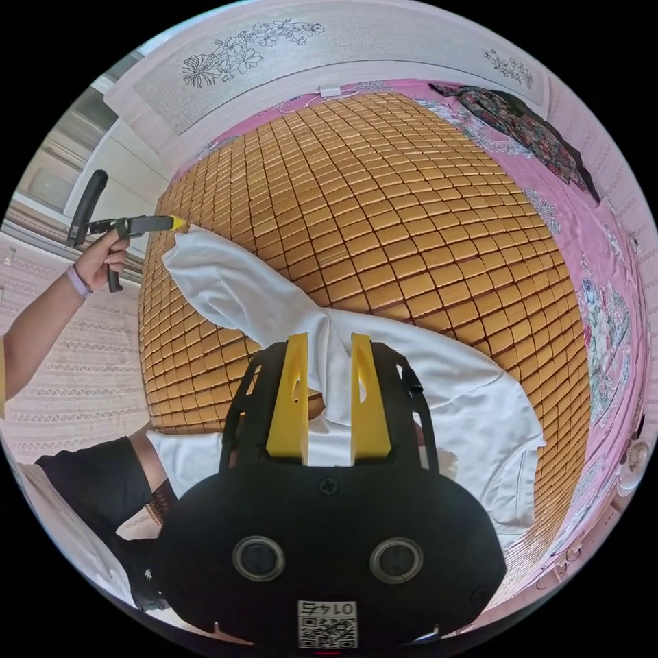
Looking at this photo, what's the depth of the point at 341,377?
I'd say 25.1 cm.
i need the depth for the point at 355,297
That's 26.5 cm.
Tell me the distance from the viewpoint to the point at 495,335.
About 21.7 cm from the camera.
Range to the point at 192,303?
About 32.1 cm.
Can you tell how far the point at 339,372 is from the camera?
About 25.2 cm from the camera.
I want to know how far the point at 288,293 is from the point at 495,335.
The distance is about 31.1 cm.
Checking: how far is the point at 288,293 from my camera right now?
Depth: 27.5 cm.
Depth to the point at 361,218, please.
Maybe 27.8 cm.
